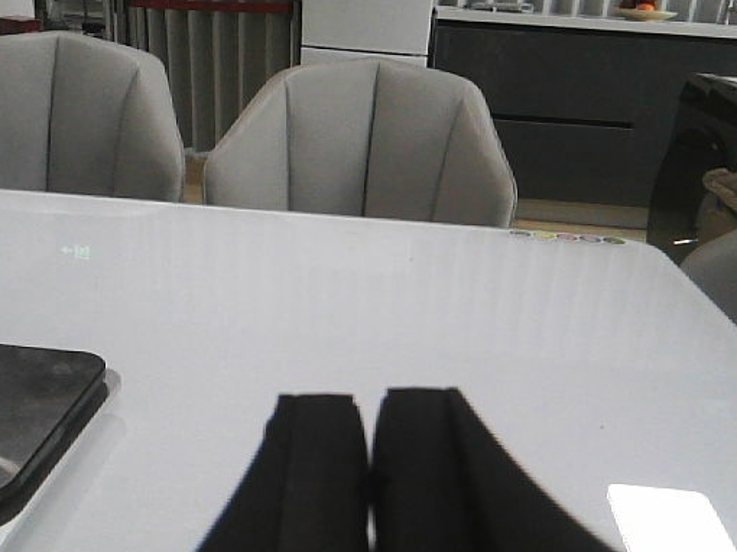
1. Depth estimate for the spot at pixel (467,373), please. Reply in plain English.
559 millimetres from the camera.
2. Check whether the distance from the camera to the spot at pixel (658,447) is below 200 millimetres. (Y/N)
N.
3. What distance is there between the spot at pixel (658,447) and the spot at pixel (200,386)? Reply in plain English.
It comes to 317 millimetres.
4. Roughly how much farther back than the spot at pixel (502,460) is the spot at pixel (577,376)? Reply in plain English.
The gap is 474 millimetres.
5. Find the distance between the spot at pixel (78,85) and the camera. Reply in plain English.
Approximately 1153 millimetres.
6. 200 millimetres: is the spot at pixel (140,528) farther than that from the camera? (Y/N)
Y.
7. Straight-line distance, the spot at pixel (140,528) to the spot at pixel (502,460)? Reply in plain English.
Best guess: 332 millimetres.
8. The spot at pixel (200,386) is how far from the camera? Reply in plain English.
Roughly 510 millimetres.
